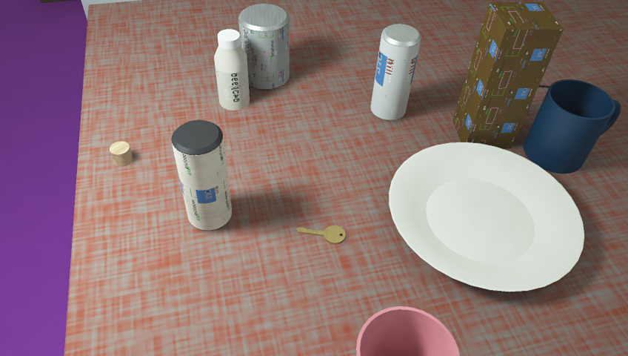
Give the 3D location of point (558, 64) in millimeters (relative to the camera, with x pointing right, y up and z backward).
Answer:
(423, 196, -895)

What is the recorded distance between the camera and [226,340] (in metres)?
0.527

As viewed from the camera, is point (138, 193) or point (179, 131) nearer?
point (179, 131)

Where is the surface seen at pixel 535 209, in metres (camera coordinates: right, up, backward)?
(0.280, -0.040, -0.656)

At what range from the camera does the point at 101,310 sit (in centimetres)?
54.5

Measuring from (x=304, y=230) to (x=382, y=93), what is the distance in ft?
0.796

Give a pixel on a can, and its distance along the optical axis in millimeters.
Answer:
(395, 71), 706 millimeters

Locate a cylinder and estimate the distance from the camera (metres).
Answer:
[121,153], 0.672 metres

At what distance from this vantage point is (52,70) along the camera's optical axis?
6.223 feet

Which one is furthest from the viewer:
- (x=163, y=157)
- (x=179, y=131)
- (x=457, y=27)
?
(x=457, y=27)

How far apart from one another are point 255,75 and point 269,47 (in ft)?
0.181

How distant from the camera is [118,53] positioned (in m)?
0.864

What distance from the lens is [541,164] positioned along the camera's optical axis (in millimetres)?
713

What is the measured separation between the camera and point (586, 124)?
64.7 cm

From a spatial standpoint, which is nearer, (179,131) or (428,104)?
(179,131)

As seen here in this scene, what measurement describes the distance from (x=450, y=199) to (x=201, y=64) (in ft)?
1.503

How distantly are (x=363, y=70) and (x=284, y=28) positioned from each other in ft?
0.566

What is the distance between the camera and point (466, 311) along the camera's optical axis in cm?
56.1

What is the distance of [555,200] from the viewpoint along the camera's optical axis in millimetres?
653
